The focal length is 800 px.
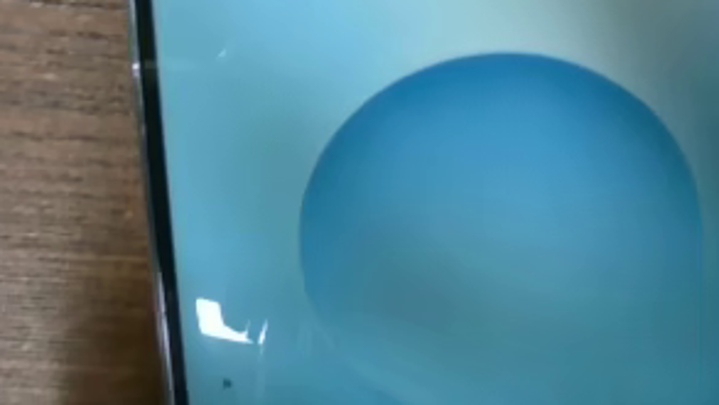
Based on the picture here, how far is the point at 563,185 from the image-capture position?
78 mm

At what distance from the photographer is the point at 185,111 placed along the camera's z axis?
0.256 feet

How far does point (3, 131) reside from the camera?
89 millimetres

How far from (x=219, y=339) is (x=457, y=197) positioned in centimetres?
3.1

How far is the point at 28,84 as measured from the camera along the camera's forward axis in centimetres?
8.6

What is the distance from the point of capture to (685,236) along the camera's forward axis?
80 mm

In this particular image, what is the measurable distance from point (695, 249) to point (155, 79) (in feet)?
0.186

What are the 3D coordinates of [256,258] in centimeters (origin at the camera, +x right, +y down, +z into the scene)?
(-1.0, 0.6, 8.4)

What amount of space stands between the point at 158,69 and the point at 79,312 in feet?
0.115

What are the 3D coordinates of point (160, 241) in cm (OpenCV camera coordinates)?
(-2.0, 0.4, 8.5)

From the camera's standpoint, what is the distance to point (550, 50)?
2.86 inches

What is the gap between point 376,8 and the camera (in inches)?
2.85

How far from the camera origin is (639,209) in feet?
0.258

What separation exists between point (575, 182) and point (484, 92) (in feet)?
0.043

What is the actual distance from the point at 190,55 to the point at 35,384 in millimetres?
50

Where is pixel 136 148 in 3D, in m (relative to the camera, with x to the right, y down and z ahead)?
(-0.023, -0.006, 0.088)

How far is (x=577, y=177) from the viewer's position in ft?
0.255

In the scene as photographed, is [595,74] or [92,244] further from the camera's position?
[92,244]
